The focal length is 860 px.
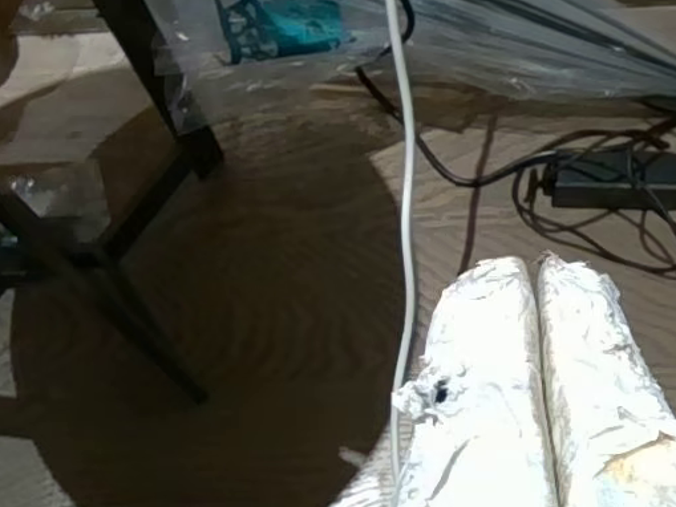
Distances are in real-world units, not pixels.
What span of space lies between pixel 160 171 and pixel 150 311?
123 mm

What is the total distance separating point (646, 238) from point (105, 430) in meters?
0.494

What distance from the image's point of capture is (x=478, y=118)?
0.834 metres

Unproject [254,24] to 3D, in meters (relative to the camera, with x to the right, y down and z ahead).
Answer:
(-0.061, -0.175, 0.693)

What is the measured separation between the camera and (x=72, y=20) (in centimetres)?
91.6

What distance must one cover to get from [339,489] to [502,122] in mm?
383

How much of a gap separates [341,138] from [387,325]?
0.205 m

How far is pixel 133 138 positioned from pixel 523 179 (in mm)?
372

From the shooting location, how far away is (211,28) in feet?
2.230

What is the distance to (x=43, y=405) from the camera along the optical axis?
75.0 cm

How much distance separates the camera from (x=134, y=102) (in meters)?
0.882

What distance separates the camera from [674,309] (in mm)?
698

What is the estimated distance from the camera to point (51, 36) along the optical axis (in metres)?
0.945

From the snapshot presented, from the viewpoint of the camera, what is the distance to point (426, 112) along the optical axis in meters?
0.844

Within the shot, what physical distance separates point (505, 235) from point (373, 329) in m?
0.146

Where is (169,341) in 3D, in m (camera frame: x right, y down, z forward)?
(-0.138, 0.075, 0.738)

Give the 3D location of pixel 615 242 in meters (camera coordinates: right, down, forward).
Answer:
(0.248, -0.011, 0.741)

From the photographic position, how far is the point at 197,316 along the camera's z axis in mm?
770
